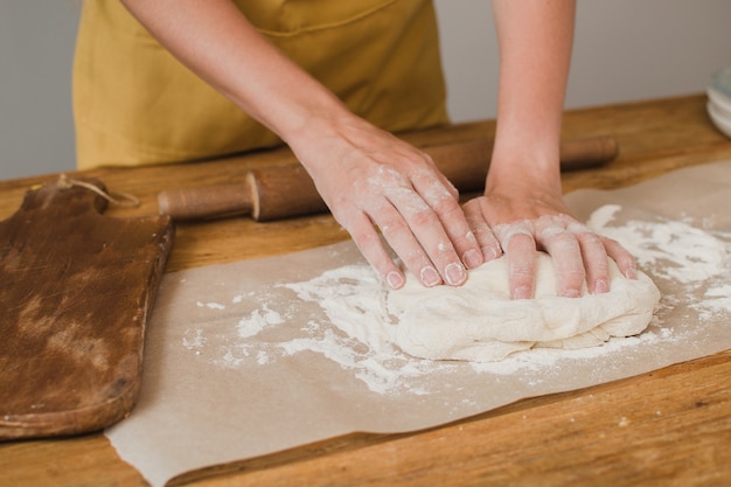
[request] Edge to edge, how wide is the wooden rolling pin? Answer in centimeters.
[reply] 5 centimetres
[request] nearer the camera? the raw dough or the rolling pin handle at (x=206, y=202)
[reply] the raw dough
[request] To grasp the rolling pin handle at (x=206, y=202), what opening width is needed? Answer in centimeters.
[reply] 3 centimetres
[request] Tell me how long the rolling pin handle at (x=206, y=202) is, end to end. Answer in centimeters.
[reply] 9 centimetres
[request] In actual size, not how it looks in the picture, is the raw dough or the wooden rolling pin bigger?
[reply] the wooden rolling pin
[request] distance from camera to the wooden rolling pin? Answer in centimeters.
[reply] 125 centimetres
